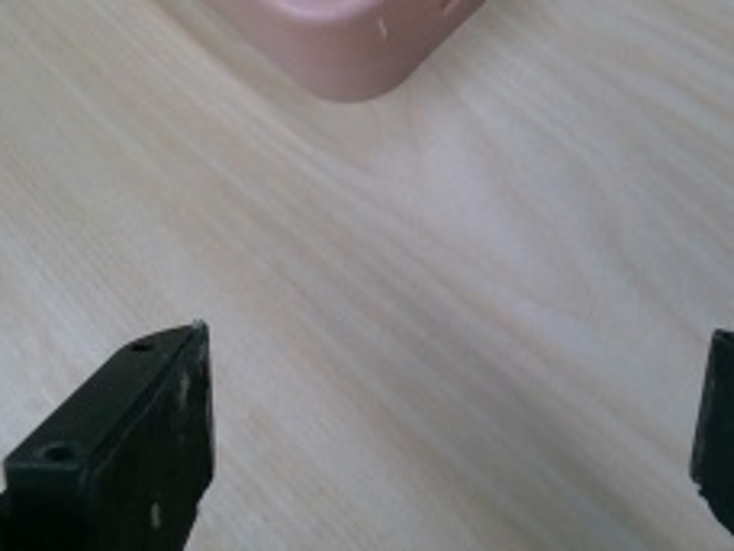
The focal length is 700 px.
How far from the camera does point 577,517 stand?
156 millimetres

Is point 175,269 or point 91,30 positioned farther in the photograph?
point 91,30

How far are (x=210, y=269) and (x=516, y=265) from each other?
0.265ft

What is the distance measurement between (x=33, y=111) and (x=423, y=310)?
0.440 feet

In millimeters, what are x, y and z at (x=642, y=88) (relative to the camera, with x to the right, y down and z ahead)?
(72, -49, 184)

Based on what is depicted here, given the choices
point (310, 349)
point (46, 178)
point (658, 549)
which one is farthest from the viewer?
point (46, 178)

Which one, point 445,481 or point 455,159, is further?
point 455,159

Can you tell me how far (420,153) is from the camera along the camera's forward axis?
0.622ft

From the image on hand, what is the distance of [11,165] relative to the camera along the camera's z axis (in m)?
0.211

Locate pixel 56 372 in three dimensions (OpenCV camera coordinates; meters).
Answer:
(-0.083, 0.026, 0.189)

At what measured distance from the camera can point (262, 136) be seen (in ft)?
0.652

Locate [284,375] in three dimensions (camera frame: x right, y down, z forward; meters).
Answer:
(-0.021, 0.026, 0.178)

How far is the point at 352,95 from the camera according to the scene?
0.194 metres

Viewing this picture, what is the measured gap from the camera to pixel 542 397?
0.165 metres

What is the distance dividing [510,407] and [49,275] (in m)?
0.131

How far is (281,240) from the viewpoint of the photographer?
0.619 ft

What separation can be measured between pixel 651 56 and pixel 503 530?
0.421ft

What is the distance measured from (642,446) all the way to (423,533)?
55mm

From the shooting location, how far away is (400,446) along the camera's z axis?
0.168m

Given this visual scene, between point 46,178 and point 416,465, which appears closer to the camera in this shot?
point 416,465

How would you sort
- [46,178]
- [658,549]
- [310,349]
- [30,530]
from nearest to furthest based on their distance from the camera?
[30,530] < [658,549] < [310,349] < [46,178]

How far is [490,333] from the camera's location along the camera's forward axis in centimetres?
17.2

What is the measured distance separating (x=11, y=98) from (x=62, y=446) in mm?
184
